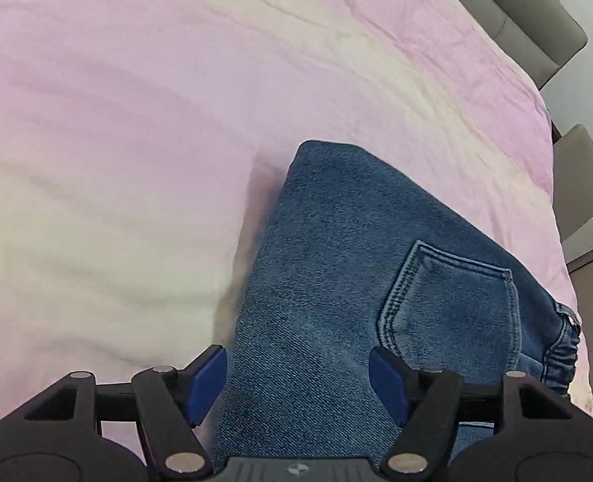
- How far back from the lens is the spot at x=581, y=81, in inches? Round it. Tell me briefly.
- In camera coordinates, the spot at x=581, y=81 has a depth of 47 in.
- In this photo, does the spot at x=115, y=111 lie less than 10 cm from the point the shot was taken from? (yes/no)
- No.
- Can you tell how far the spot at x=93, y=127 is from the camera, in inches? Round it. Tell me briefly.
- Looking through the camera, the spot at x=93, y=127 is about 9 in away.
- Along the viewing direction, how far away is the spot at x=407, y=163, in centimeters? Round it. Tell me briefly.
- Along the camera's viewing axis, the spot at x=407, y=163 is 48 cm out.
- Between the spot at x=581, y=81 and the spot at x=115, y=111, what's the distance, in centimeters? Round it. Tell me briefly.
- The spot at x=115, y=111 lies at a distance from the spot at x=581, y=81 of about 179 cm.
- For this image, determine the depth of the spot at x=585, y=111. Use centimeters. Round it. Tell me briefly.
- Relative to the camera, the spot at x=585, y=111 sits at a depth of 131 cm.
